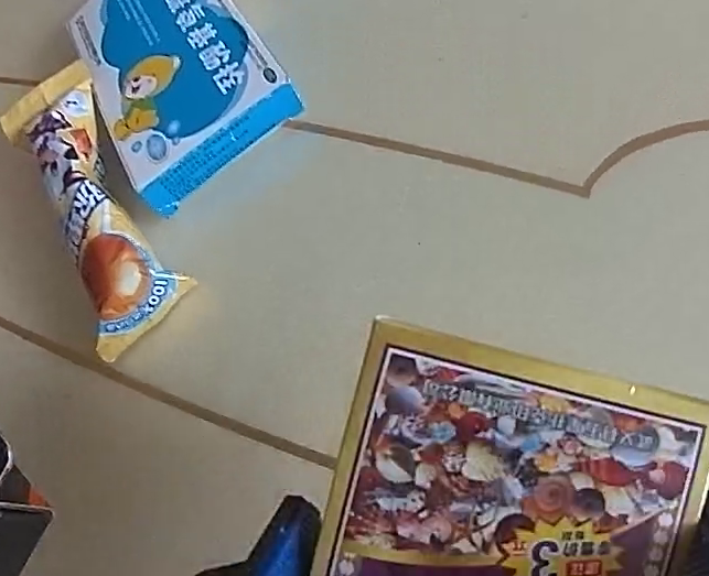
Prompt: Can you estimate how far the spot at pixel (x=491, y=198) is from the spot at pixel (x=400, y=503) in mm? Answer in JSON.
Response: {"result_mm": 123}

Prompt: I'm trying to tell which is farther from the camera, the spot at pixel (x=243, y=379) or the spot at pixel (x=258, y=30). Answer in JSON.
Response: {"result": "spot at pixel (x=258, y=30)"}

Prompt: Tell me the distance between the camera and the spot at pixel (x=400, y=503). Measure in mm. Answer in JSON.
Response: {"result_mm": 101}

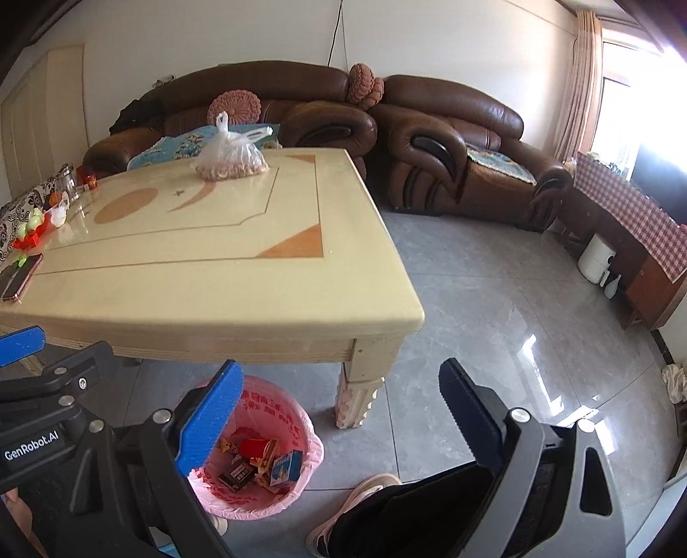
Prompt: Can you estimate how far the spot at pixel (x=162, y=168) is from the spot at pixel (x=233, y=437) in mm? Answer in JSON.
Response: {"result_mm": 879}

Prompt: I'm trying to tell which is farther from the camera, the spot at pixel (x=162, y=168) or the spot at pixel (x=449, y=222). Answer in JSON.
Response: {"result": "spot at pixel (x=449, y=222)"}

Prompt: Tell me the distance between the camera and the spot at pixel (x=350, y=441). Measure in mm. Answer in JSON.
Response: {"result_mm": 597}

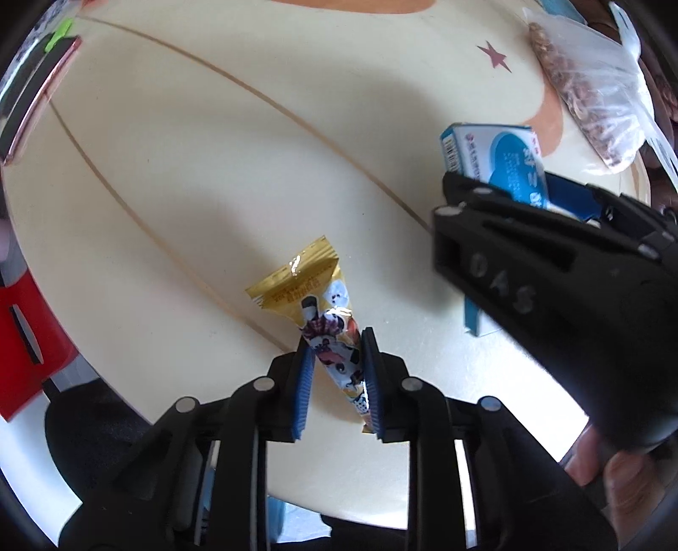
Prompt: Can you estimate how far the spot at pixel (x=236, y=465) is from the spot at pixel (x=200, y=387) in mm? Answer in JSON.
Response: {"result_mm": 115}

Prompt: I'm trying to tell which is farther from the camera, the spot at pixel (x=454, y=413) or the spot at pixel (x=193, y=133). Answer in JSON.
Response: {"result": "spot at pixel (x=193, y=133)"}

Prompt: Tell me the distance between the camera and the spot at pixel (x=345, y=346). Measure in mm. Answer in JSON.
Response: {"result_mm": 102}

